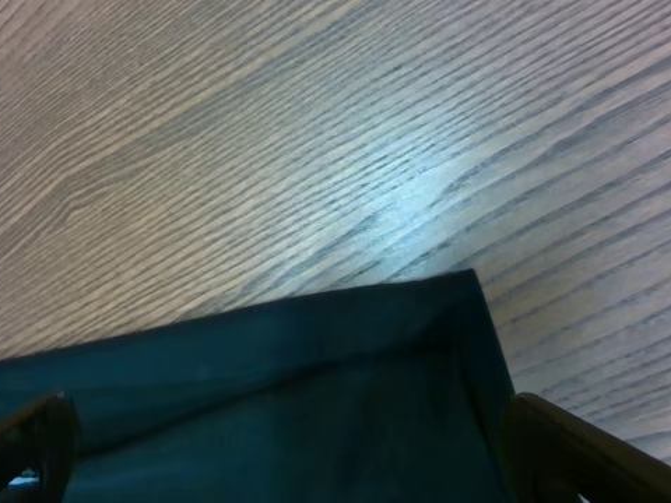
The spot at (666, 278) sits 18.2 centimeters from the camera.
The spot at (406, 229) sits 20.3 centimeters from the camera.
The camera sees the spot at (519, 155) at a depth of 19.3 centimeters.
As far as I can tell, the spot at (396, 53) is 20.3 centimeters from the camera.
The range from the camera to the spot at (666, 379) is 18.3 centimeters.
The 3D distance between the spot at (666, 278) and the spot at (406, 229) comes to 9.7 centimeters.
